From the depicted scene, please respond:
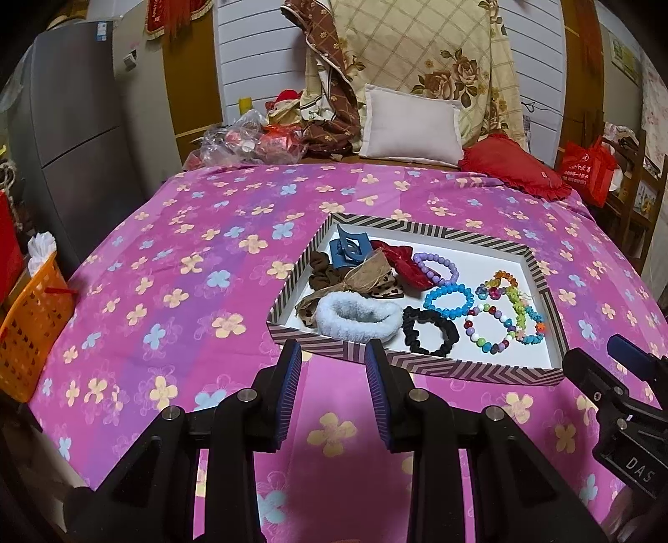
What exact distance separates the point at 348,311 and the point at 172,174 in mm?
1583

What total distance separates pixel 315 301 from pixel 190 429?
0.203 meters

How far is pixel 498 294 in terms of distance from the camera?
0.961 feet

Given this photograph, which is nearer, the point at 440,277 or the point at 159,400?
the point at 159,400

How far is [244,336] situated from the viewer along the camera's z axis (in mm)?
271

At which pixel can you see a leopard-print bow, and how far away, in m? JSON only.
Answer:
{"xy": [367, 284], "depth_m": 0.275}

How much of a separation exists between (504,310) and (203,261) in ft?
1.467

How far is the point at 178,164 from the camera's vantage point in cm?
120.0

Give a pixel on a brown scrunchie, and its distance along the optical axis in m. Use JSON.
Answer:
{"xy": [323, 272], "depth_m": 0.309}

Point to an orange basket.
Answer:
(29,330)

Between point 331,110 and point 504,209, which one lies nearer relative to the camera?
point 504,209

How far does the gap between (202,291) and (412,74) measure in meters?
1.095

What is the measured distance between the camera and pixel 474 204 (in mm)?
500

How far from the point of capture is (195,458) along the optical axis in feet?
0.205

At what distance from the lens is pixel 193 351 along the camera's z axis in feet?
0.832

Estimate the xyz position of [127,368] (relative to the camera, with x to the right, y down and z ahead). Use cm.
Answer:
(-25.7, 10.9, 22.7)

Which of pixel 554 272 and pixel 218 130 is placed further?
pixel 218 130

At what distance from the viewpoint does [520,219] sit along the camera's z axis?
45.7 centimetres

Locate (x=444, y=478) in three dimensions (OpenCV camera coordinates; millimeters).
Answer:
(26, 46, 43)

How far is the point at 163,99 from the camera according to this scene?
3.014ft
